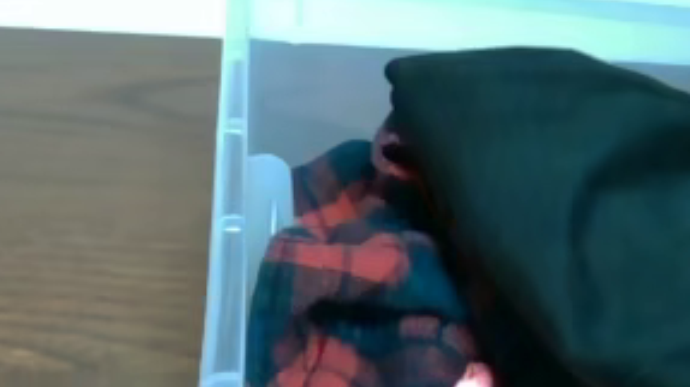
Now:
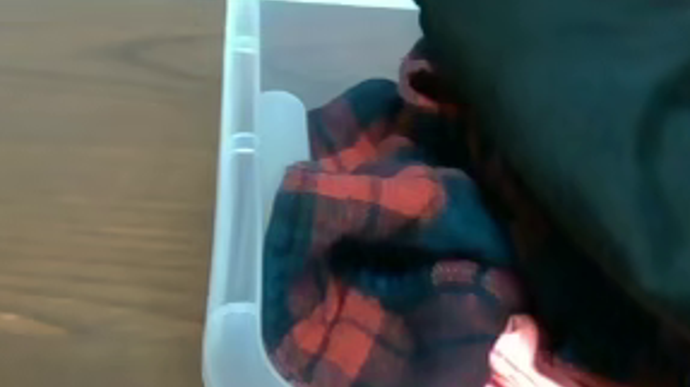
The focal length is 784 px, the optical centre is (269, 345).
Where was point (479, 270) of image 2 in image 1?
[440, 324]
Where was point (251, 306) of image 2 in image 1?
[236, 374]
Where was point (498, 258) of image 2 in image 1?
[457, 314]
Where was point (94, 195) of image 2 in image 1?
[99, 236]
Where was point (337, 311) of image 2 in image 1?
[317, 359]
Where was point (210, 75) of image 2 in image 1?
[206, 117]
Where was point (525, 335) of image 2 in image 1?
[480, 381]
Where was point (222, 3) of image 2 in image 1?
[218, 44]
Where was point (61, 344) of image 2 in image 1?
[69, 379]
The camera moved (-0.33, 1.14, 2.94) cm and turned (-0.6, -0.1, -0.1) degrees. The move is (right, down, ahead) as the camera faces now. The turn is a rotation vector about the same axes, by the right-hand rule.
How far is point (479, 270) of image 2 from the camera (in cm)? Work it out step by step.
Match in image 1: (440, 324)
Lens distortion: small
Corrected for the turn = (440, 324) rotated by (0.6, 0.1, 0.1) degrees = (442, 316)
Disparity in y = 316 - 270 = 46 px
Pixels from centre = 316 - 345 = -29 px
Depth = (focal length * move down - pixels from centre * move ahead) / disparity = (784 * 1.14 - (-29) * 2.94) / 46 = (893.76 - (-85.26)) / 46 = 979.02 / 46 = 21.3 cm
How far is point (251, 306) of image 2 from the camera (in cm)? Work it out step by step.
Match in image 1: (236, 374)
Lens distortion: small
Corrected for the turn = (236, 374) rotated by (0.6, 0.1, 0.1) degrees = (237, 366)
Disparity in y = 366 - 306 = 60 px
Pixels from centre = 366 - 345 = 21 px
Depth = (focal length * move down - pixels from centre * move ahead) / disparity = (784 * 1.14 - 21 * 2.94) / 60 = (893.76 - 61.74) / 60 = 832.02 / 60 = 13.9 cm
